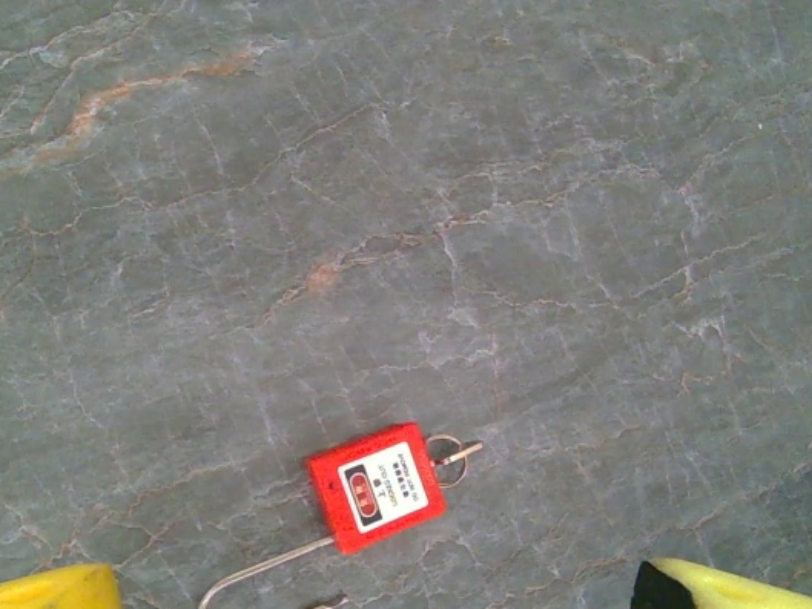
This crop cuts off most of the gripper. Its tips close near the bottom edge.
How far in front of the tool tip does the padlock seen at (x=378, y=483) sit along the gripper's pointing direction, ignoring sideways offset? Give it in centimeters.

It's 12 cm.

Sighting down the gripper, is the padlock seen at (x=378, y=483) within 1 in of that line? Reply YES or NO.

NO

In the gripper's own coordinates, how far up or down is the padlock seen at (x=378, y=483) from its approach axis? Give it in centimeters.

It's 7 cm down.

